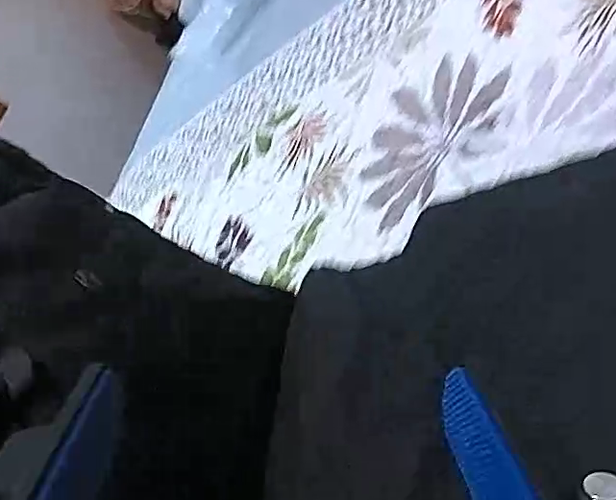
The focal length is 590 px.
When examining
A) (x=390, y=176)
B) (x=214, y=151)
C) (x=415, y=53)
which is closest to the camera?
(x=390, y=176)

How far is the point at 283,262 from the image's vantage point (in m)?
0.542

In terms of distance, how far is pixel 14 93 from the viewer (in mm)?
1708

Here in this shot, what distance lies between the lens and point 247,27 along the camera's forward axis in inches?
42.32

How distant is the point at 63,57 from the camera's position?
1.852 m

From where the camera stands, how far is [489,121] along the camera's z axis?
0.415 metres

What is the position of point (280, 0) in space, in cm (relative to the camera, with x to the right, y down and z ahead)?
(-4.8, -45.6, 101.4)

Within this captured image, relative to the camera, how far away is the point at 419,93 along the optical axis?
0.519 metres

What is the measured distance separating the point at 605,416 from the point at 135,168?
1076 mm

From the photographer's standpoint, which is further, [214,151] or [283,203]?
[214,151]

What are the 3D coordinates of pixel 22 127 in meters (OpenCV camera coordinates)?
(-0.910, -0.385, 1.704)

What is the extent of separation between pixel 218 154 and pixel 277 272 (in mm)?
342

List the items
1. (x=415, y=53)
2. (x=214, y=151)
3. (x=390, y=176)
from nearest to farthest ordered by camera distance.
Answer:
(x=390, y=176) → (x=415, y=53) → (x=214, y=151)

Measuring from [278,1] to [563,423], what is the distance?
0.965 meters

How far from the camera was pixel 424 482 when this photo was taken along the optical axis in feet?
0.862

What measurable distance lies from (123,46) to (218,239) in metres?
1.632

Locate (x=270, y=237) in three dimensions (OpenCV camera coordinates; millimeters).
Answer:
(-37, -12, 587)

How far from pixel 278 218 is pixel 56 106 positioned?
1510 millimetres

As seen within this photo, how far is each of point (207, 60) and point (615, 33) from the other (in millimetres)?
909

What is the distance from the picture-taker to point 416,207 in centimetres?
43.7

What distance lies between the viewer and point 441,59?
51.7cm

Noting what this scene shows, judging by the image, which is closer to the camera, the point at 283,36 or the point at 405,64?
the point at 405,64
